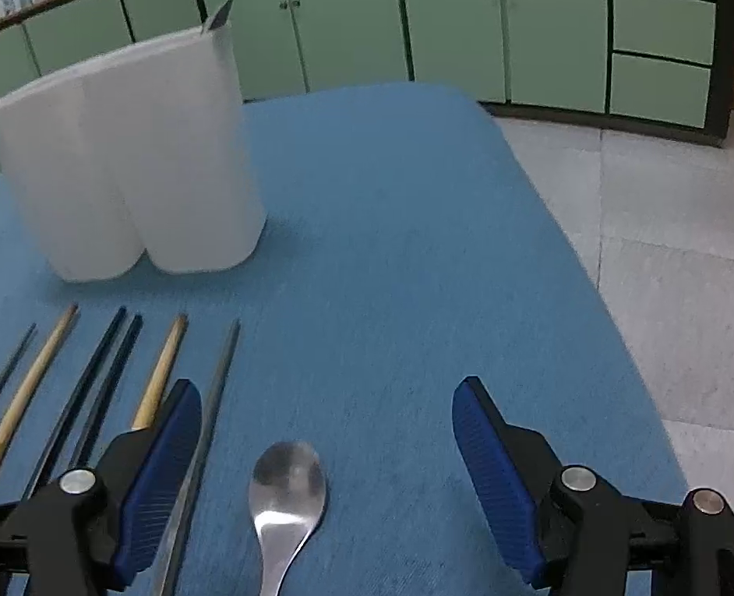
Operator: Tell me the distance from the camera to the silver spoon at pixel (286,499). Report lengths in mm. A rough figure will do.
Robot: 147
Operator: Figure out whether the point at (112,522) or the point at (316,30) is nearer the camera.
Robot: point at (112,522)
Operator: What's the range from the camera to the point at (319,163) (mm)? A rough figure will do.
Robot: 337
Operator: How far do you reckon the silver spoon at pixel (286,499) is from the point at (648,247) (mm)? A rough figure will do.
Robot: 1116
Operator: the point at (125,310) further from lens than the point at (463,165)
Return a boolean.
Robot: false
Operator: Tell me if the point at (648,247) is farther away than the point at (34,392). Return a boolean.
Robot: true
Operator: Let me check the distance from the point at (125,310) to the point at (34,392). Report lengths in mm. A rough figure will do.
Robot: 67
